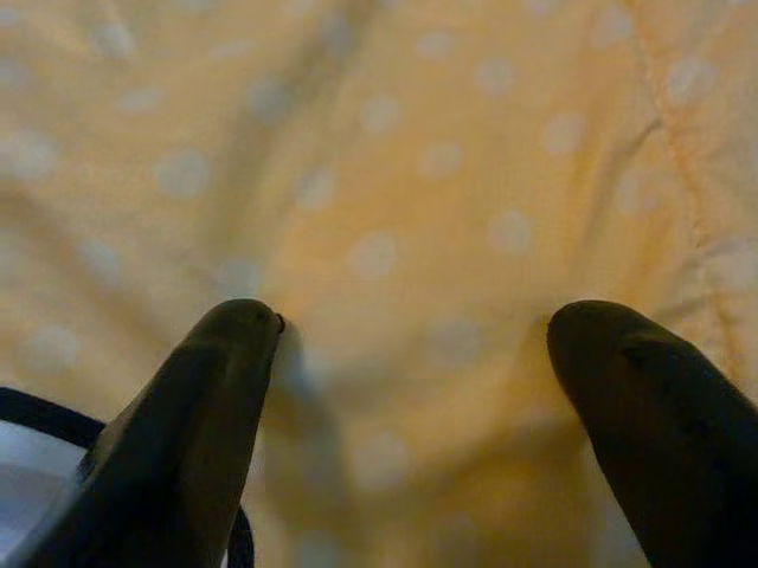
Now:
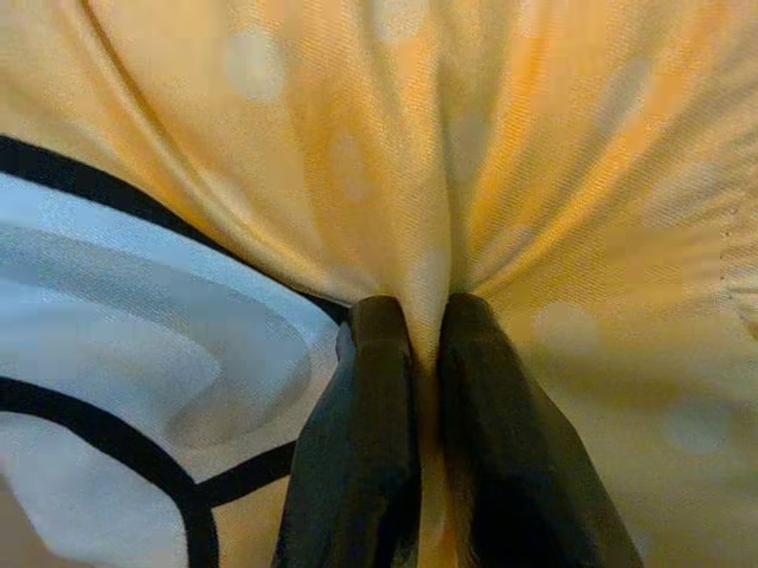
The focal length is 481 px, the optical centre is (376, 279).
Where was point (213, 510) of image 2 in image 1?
out of view
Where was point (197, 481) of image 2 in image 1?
out of view
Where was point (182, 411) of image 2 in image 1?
out of view
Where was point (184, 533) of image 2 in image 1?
out of view
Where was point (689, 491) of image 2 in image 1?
out of view
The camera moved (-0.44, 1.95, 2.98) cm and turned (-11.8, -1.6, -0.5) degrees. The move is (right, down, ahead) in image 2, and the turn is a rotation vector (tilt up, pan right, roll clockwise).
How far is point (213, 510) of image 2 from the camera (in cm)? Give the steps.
In image 1: out of view, so can't triangulate
Depth ≈ 10.6 cm
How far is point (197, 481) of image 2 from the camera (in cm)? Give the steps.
In image 1: out of view, so can't triangulate
Depth ≈ 10.5 cm
